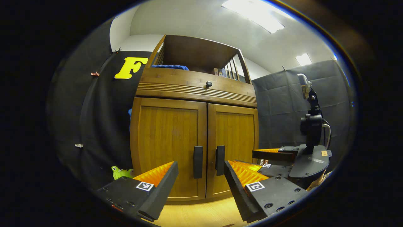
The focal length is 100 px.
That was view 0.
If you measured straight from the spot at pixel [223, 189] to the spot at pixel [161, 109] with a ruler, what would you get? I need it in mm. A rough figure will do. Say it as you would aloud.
Four hundred ninety-five millimetres

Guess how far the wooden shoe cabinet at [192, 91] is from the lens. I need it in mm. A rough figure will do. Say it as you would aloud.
Three hundred ninety-two millimetres

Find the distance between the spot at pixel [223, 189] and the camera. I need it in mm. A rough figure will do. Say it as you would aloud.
Three hundred forty-five millimetres

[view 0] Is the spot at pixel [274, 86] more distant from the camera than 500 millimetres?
Yes

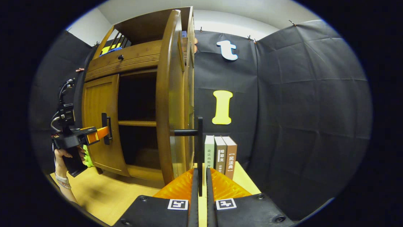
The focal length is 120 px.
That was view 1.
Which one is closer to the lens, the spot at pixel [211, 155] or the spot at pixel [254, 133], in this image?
The spot at pixel [211, 155]

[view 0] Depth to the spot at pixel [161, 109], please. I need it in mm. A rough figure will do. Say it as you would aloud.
Three hundred forty-three millimetres

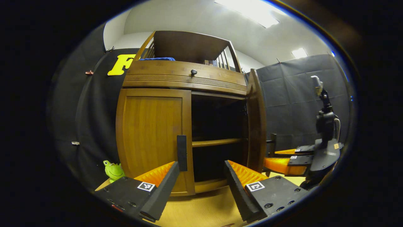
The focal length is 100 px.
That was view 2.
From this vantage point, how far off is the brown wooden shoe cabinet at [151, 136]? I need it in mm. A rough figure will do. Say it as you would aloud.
Three hundred eight millimetres

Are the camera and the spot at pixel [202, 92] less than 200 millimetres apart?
No

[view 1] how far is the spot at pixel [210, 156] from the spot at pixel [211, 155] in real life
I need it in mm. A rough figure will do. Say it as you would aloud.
Twelve millimetres

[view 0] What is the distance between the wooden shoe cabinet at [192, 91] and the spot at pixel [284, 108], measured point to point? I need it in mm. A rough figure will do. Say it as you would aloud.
One thousand one hundred sixty-nine millimetres

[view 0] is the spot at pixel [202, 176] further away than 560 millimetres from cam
No

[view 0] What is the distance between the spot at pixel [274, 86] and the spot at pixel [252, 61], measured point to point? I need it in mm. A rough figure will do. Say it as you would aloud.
One thousand five hundred thirty-seven millimetres

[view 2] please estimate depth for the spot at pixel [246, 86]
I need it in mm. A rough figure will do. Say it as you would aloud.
Four hundred sixty-five millimetres

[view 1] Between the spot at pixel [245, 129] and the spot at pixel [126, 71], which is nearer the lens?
The spot at pixel [126, 71]

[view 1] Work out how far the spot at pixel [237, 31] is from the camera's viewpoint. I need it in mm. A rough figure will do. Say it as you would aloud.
Nine hundred ninety-four millimetres

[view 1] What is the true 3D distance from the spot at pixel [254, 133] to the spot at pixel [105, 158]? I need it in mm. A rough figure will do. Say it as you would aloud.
One thousand one hundred seventy-six millimetres

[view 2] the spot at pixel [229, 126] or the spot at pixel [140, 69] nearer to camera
The spot at pixel [140, 69]

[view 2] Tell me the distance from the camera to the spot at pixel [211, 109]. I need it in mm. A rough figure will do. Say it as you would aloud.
Seven hundred eighty-seven millimetres

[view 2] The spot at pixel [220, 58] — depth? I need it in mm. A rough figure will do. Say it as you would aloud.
Eight hundred nineteen millimetres

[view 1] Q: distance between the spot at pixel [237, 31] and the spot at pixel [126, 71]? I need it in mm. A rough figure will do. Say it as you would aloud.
One thousand three hundred sixteen millimetres

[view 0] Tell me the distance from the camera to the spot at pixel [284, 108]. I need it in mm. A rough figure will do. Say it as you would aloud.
Nine hundred six millimetres

